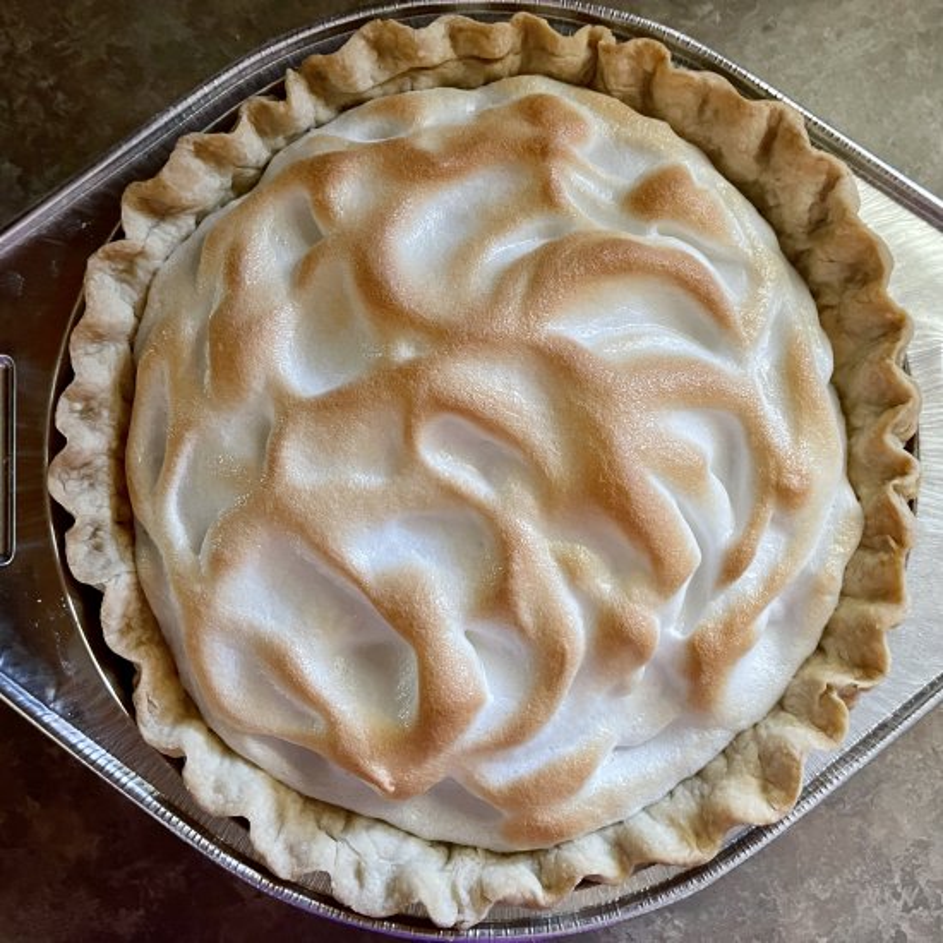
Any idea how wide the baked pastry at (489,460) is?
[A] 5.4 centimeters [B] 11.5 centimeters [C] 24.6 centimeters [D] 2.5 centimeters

C

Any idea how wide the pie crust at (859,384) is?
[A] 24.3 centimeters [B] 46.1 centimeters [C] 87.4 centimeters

A

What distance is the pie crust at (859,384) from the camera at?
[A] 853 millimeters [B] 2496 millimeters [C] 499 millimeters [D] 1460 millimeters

C

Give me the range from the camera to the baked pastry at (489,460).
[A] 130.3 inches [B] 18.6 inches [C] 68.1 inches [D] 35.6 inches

B

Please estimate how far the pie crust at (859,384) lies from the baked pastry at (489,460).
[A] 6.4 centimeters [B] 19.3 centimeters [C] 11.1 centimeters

C

